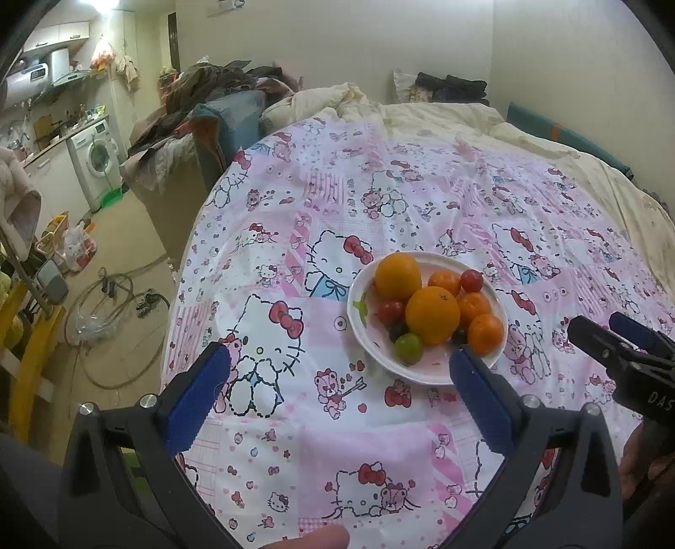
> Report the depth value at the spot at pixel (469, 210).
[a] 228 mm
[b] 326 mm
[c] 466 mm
[c]
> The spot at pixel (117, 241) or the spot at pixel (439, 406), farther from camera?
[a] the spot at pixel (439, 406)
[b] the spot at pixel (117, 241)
[b]
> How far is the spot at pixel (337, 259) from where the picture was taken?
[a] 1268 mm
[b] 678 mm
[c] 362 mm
[c]
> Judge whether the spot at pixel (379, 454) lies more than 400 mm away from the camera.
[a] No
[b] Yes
[a]
